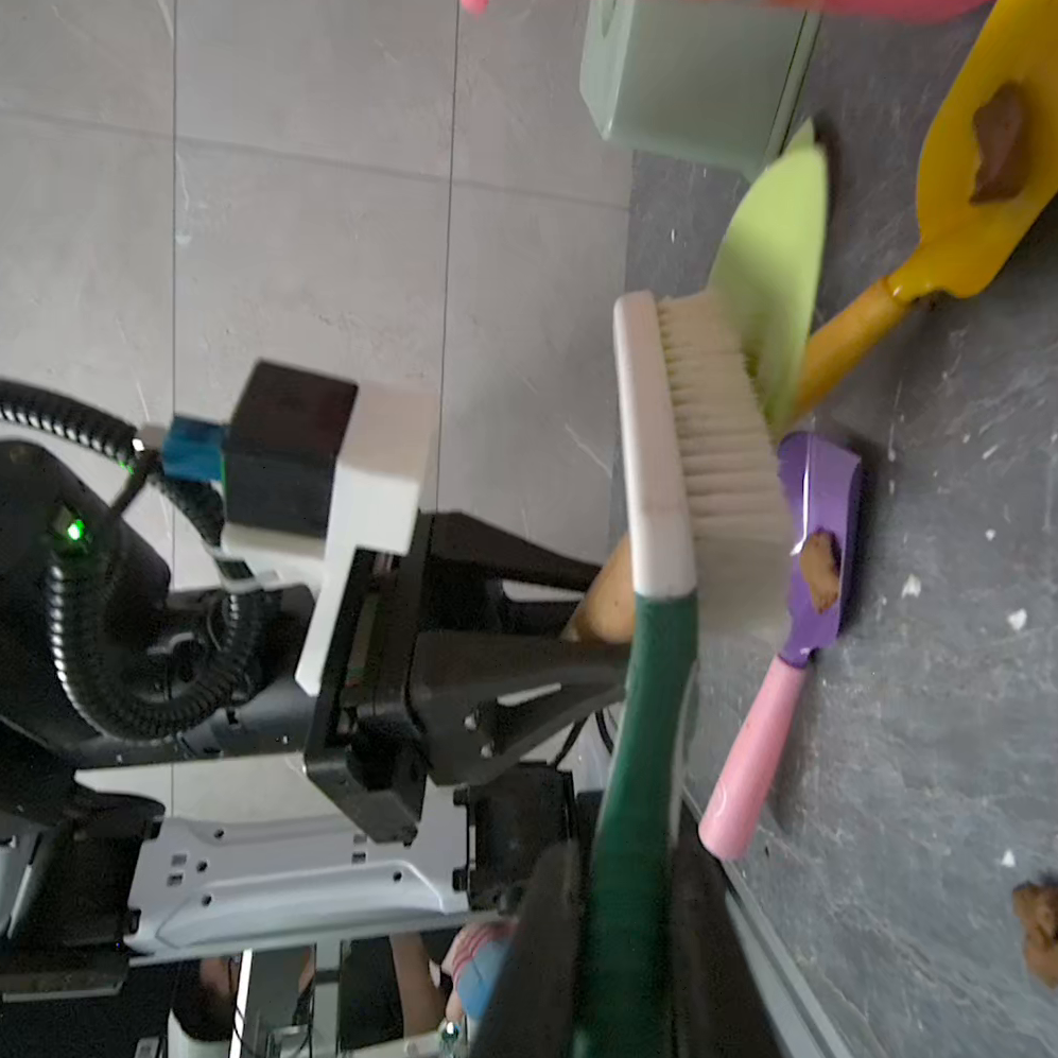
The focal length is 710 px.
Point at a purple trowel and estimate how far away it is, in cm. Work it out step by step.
Position in the image: (818, 469)
Edge pixels: (743, 855), (830, 441)
Span in pixels = √((830 - 743)² + (855 - 441)²) = 423 px
True span ≈ 19.5 cm
Distance = focal length × true span / span in pixels = 710 × 19.5 / 423 = 32.7 cm
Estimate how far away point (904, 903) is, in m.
0.279
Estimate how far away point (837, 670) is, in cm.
33.0
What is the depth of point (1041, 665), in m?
0.222
